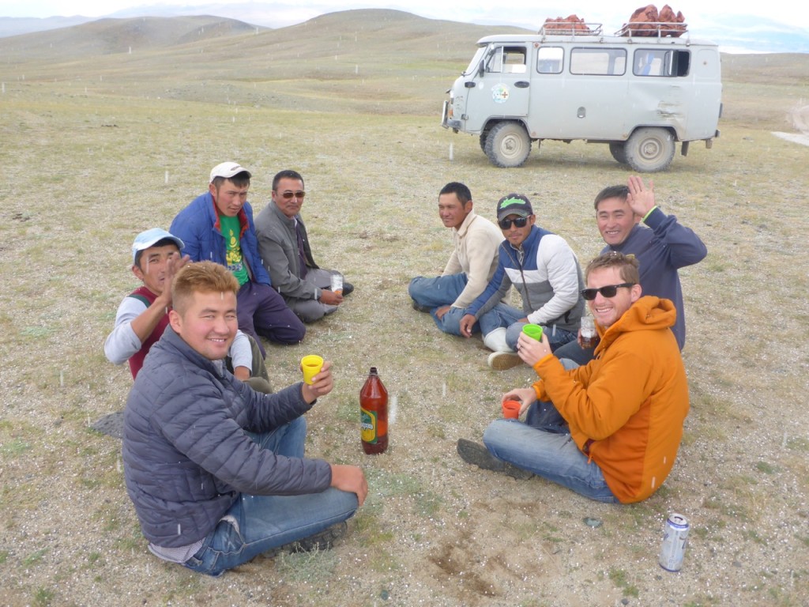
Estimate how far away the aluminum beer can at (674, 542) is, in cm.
282.2
